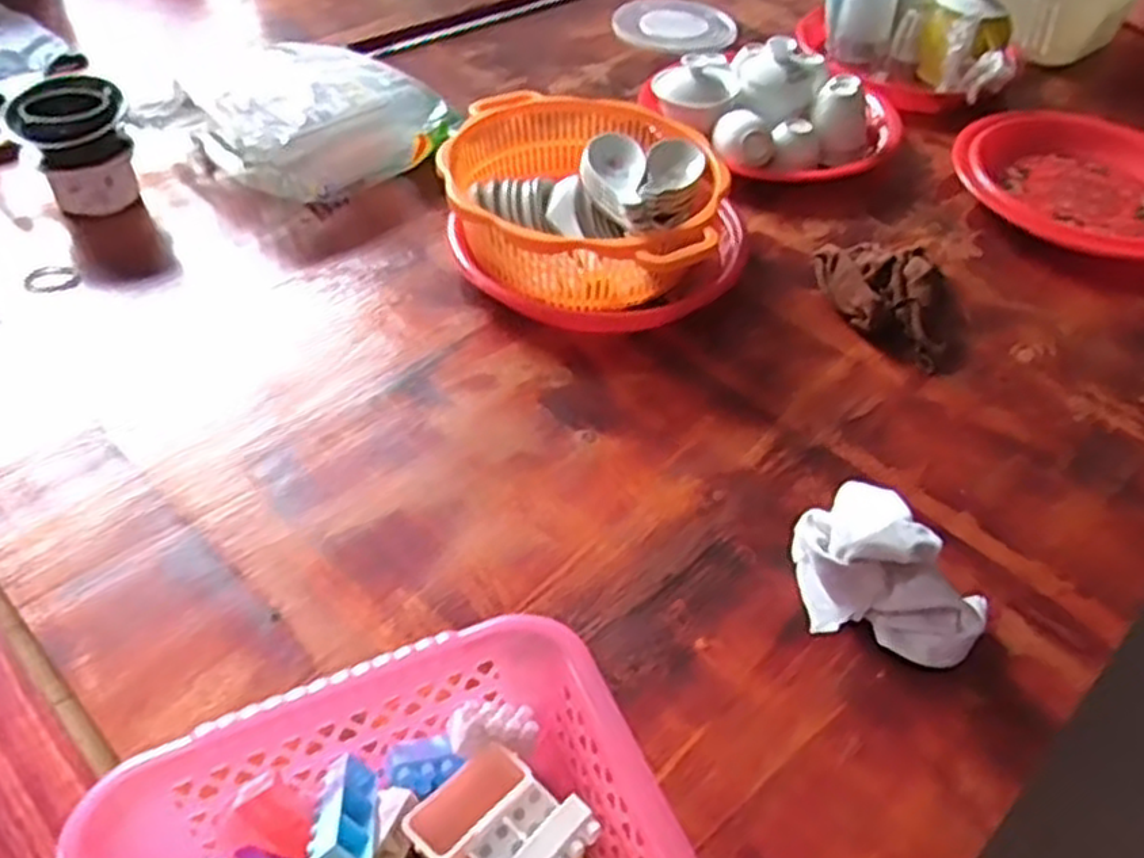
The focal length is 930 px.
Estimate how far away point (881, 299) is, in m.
0.722
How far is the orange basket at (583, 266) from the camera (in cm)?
75.0
